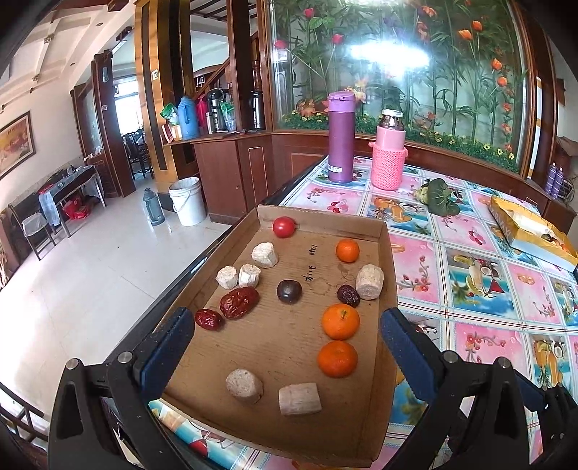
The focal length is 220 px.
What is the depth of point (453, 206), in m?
0.396
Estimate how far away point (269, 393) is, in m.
0.159
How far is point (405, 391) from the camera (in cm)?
14.7
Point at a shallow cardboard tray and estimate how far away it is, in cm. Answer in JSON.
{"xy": [277, 341], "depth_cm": 20.1}
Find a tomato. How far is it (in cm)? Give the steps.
Location: (284, 226)
Edge pixels: (272, 227), (295, 227)
Size in the image = 295 - 272 = 23 px
Actual size ≈ 3.4 cm
Distance from the camera = focal length · actual size / size in the image = 220 · 3.4 / 23 = 32.5 cm
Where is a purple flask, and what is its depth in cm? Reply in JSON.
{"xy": [342, 102], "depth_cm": 40.2}
